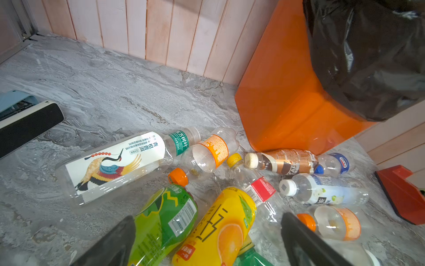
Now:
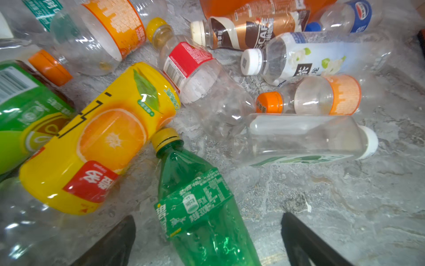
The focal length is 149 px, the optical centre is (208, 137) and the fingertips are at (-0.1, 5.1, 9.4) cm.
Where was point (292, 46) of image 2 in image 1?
[315, 186]
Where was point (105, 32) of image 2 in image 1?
[213, 161]
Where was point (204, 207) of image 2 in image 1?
out of view
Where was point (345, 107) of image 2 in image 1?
[353, 233]
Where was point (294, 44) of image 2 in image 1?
[316, 184]
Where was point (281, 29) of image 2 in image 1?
[303, 169]
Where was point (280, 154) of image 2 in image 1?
out of view
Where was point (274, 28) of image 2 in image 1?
[299, 168]
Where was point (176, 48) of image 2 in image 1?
[256, 181]
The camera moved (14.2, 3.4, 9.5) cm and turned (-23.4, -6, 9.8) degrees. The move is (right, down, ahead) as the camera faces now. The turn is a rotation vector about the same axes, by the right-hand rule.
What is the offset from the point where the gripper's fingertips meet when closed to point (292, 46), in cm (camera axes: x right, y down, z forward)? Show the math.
Same point in image 1: (315, 186)
Lens distortion: small, but non-square pixels can throw off triangulation
Depth ≈ 17.9 cm
Right of the camera ≈ 10.1 cm
Down from the camera ≈ -10.2 cm
From the fingertips = (right, down, depth) - fingertips = (10.1, -10.2, 17.9) - (-0.1, 5.1, 9.4) = (10.2, -15.3, 8.5) cm
Would the fingertips close on that exact spot? no
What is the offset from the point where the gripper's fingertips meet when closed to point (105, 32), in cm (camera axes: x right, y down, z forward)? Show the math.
Same point in image 1: (213, 161)
Lens distortion: small
Without the rotation = (213, 161) rotated by (23.4, 6, -9.8) degrees = (228, 97)
Parallax in x = 228 - 105 = 123 px
Pixels from centre = 228 - 208 = 20 px
Depth = (focal length · move right - pixels from centre · move ahead) / parallax = (149 · 14.2 - 20 · 9.5) / 123 = (2115.8 - 190) / 123 = 1925.8 / 123 = 15.7 cm
Right of the camera ≈ -10.8 cm
Down from the camera ≈ -10.4 cm
From the fingertips = (right, down, depth) - fingertips = (-10.8, -10.4, 15.7) - (-0.1, 5.1, 9.4) = (-10.7, -15.5, 6.3) cm
Would the fingertips close on that exact spot? no
